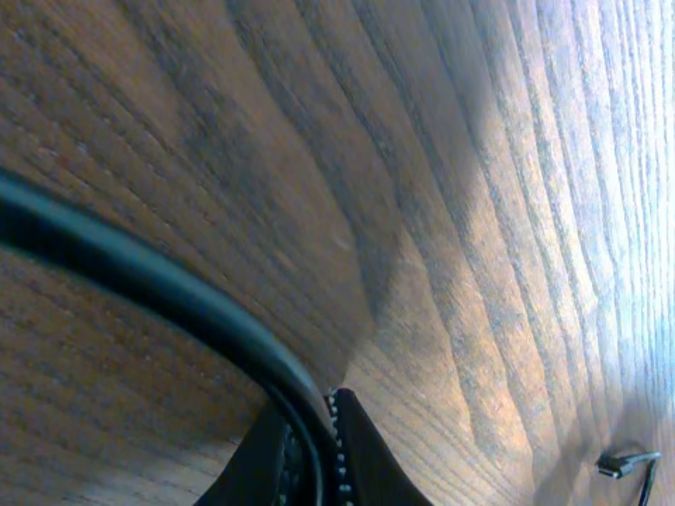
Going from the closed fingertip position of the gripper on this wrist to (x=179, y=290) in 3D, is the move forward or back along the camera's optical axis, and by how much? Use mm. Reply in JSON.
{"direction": "back", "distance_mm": 22}

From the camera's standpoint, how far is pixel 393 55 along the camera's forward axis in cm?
8.4

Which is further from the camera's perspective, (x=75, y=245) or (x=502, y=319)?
(x=502, y=319)

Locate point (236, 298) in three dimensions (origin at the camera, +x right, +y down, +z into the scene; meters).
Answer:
(-0.018, 0.008, 0.082)

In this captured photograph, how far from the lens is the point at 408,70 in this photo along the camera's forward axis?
87 mm

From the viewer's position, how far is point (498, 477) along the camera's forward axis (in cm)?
18.1

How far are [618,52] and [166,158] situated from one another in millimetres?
124

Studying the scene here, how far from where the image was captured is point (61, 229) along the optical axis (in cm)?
5.9

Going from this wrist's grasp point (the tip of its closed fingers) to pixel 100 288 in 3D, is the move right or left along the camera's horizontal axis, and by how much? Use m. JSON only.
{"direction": "left", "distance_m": 0.029}

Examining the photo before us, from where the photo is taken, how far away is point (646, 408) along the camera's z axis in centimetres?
27.2

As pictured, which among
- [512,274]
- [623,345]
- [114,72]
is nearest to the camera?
[114,72]

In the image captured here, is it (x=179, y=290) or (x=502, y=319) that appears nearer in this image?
(x=179, y=290)

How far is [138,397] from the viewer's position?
0.252 feet

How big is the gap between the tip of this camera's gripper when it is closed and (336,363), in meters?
0.01

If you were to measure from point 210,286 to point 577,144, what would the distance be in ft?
0.36

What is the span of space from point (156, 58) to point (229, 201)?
0.078ft

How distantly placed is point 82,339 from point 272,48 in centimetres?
5.3

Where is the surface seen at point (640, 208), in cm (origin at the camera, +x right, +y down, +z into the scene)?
(10.9, -1.6, 17.0)

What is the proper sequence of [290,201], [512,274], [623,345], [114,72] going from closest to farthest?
[114,72], [290,201], [512,274], [623,345]

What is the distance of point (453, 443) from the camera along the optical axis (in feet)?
0.49

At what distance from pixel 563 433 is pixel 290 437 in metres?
0.16

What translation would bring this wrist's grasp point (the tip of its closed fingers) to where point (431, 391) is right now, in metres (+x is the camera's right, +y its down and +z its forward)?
(0.033, 0.005, 0.035)

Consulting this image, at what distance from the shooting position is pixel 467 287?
0.12 m

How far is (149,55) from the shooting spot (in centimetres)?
6.0

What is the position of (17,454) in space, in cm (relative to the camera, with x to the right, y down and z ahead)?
(-5.0, 3.2, 6.8)

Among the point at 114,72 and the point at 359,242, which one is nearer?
the point at 114,72

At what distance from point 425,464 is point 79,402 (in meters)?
0.11
